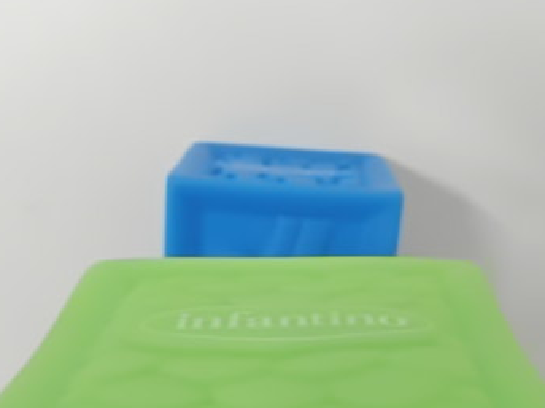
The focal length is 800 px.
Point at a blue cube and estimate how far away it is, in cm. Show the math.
Pixel: (240, 200)
Endpoints: (168, 198), (401, 203)
Span in pixels = √((401 - 168)² + (203 - 198)²) = 233 px
Real span ≈ 5.2 cm
Distance from the camera = focal length × real span / span in pixels = 800 × 5.2 / 233 = 17.9 cm
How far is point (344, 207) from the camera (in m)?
0.179
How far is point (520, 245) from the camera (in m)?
0.232
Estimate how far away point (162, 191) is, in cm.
22.8
